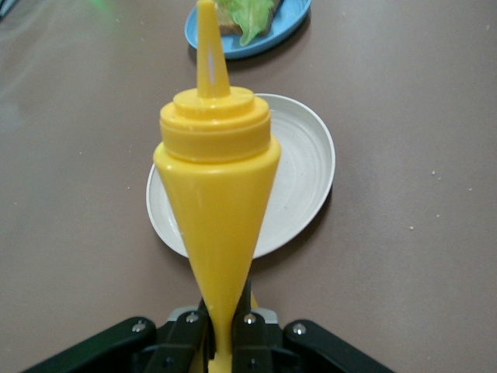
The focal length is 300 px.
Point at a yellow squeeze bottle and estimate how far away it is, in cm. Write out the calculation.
Location: (216, 157)
Opposite edges: (160, 175), (268, 199)
Apparent span = √((268 - 160)² + (199 - 175)²) = 111 px
True span ≈ 3.6 cm
Depth = focal length · true span / apparent span = 300 · 3.6 / 111 = 9.7 cm
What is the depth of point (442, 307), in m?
0.217
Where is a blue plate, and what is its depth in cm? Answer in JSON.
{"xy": [292, 12], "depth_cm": 43.8}
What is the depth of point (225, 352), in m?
0.123
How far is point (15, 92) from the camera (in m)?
0.577
